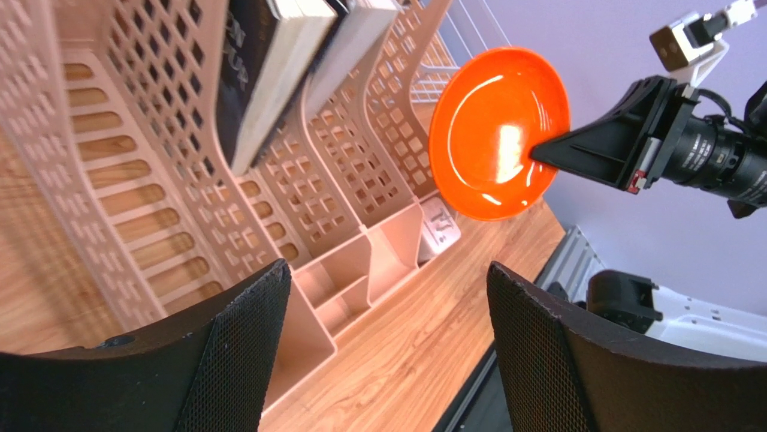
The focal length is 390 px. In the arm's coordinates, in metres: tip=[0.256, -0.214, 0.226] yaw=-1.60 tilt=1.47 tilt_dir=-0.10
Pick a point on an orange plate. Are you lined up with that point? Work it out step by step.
Orange plate: at (501, 110)
Going straight down, the gripper lands at: (223, 367)
Offset right in the picture ≈ 0.143 m
Offset up in the picture ≈ 0.209 m
Picture right, in the arm's axes = (cos(yaw), sin(yaw)) = (cos(-1.60), sin(-1.60)) = (-0.029, -1.000)
Picture up, in the arm's axes = (-sin(yaw), cos(yaw)) = (1.000, -0.029)
Move = offset right * picture right + offset up * picture up = 0.143 * (-0.029, -1.000) + 0.209 * (1.000, -0.029) = (0.205, -0.149) m
Target = tip + move = (0.256, -0.214) + (0.205, -0.149) = (0.461, -0.363) m
Distance to move = sqrt(0.205^2 + (-0.149)^2) = 0.253 m
Lined up (within 0.02 m)? 0.253 >= 0.02, so no
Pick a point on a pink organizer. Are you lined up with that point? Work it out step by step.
Pink organizer: at (177, 227)
Going straight down, the gripper lands at: (223, 367)
Offset right in the picture ≈ -0.064 m
Offset up in the picture ≈ 0.098 m
Picture right, in the arm's axes = (cos(yaw), sin(yaw)) = (cos(-1.60), sin(-1.60)) = (-0.029, -1.000)
Picture up, in the arm's axes = (-sin(yaw), cos(yaw)) = (1.000, -0.029)
Move = offset right * picture right + offset up * picture up = -0.064 * (-0.029, -1.000) + 0.098 * (1.000, -0.029) = (0.100, 0.061) m
Target = tip + move = (0.256, -0.214) + (0.100, 0.061) = (0.356, -0.153) m
Distance to move = sqrt(0.100^2 + 0.061^2) = 0.117 m
Lined up (within 0.02 m)? 0.117 >= 0.02, so no
